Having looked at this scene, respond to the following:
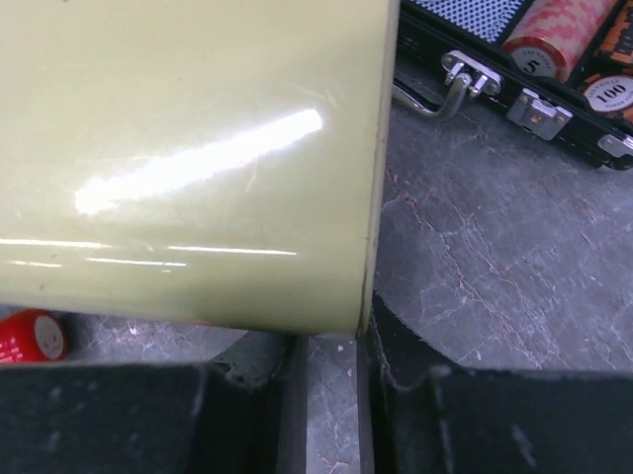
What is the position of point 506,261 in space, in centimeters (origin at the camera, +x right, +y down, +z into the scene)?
(10.6, 1.4, 23.2)

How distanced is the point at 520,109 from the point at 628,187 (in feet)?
0.274

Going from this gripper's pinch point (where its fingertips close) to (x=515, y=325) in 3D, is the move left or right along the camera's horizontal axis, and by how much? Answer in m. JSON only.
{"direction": "right", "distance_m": 0.101}

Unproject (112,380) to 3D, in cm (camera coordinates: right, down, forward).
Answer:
(-1.6, 1.1, 3.4)

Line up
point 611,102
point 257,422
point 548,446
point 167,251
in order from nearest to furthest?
point 548,446 → point 257,422 → point 167,251 → point 611,102

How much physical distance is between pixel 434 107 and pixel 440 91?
0.65 inches

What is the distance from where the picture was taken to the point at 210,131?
92mm

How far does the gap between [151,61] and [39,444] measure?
0.083 meters

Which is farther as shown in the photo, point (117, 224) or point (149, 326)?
point (149, 326)

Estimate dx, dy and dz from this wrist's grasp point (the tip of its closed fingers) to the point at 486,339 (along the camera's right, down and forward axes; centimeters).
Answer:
(8.5, 3.7, 7.3)

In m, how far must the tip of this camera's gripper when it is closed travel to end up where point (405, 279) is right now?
0.095

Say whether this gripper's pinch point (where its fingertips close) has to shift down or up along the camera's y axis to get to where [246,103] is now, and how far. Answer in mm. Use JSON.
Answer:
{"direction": "up", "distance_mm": 46}

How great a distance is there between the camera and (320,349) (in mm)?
227

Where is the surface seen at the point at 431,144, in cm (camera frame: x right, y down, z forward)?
(6.9, -5.5, 25.3)

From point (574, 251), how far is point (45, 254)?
0.245 m

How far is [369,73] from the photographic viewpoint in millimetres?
92

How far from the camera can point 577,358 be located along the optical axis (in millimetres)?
217

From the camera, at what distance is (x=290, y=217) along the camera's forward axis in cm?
9.1

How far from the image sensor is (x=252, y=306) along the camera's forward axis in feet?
0.307

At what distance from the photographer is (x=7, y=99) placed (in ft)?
0.312

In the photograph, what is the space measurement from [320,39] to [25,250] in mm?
78

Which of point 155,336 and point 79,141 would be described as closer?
point 79,141

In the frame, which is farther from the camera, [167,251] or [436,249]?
[436,249]

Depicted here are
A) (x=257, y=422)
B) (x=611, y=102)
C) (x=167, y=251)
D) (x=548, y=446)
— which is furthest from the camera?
(x=611, y=102)

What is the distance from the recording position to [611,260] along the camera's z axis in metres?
0.229

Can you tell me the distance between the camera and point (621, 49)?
8.62 inches
